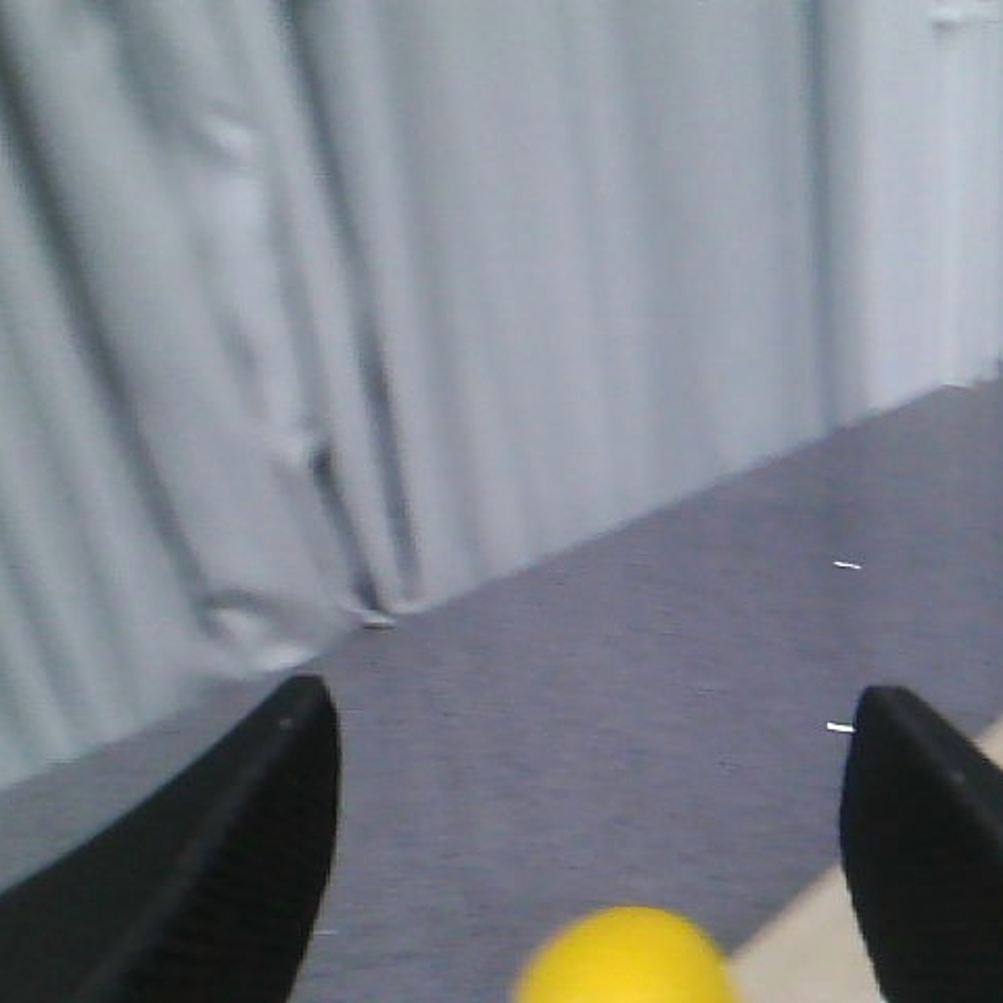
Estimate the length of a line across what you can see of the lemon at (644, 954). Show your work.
Physical span ≈ 6.0 cm
Endpoints: (538, 954), (721, 954)
Apparent span = 721 − 538 = 183 px
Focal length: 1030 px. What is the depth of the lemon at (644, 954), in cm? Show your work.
Depth = focal length × physical span ÷ apparent span = 1030 × 6.0 ÷ 183 = 33.8 cm
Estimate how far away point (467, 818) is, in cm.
49.1
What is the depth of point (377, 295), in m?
0.606
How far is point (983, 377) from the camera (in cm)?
107.9
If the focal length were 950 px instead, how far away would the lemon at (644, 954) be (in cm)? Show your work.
Depth = focal length × physical span ÷ apparent span = 950 × 6.0 ÷ 183 = 31.1 cm
